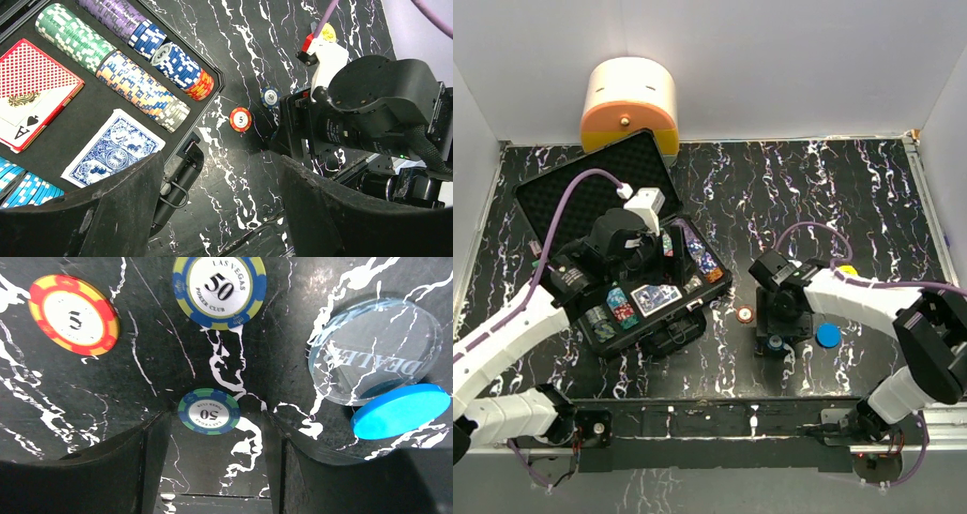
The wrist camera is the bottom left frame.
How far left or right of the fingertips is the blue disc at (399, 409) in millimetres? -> The sideways correction needed to align the end effector with the blue disc at (399, 409) is 102 millimeters to the right.
